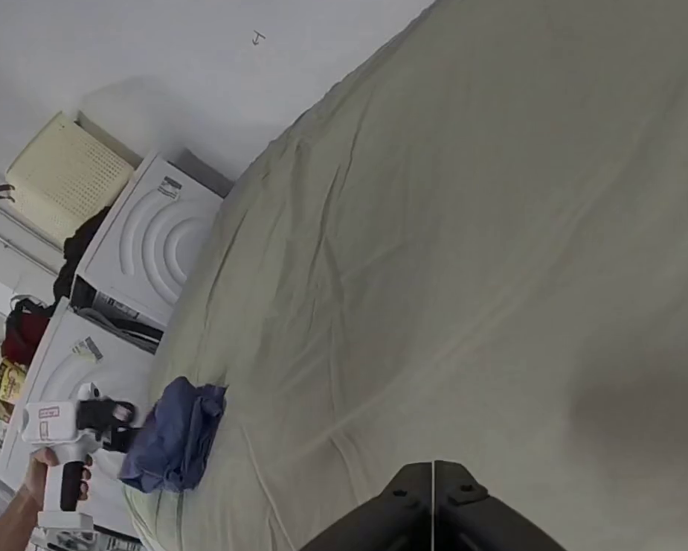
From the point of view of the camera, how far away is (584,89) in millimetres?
261

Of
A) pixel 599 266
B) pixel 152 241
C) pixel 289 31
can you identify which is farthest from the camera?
pixel 152 241

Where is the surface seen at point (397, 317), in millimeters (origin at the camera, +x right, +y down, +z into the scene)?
(39, 31, 309)

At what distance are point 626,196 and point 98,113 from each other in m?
1.946

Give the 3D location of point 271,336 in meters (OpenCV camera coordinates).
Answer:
(-0.086, 0.071, 0.489)

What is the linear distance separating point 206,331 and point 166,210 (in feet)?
2.812

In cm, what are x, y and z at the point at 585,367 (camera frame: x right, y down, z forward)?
(11.1, 4.3, 17.0)

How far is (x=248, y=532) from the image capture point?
1.100 ft

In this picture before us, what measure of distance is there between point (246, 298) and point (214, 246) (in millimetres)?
541

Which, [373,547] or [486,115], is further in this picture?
[486,115]

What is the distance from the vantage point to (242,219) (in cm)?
100.6

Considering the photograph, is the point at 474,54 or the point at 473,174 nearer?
the point at 473,174

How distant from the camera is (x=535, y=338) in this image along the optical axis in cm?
20.1

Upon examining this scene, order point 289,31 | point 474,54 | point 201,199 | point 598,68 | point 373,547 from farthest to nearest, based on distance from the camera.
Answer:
point 201,199
point 289,31
point 474,54
point 598,68
point 373,547

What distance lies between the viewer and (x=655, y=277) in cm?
15.9

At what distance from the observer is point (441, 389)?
0.238 m

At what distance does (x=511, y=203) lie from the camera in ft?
0.878

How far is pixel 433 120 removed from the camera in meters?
0.432

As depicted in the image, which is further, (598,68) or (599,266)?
(598,68)

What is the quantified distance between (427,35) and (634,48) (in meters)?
0.514

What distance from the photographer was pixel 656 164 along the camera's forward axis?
183 mm

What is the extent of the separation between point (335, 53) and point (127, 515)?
4.822 feet

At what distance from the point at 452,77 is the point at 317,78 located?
0.859m
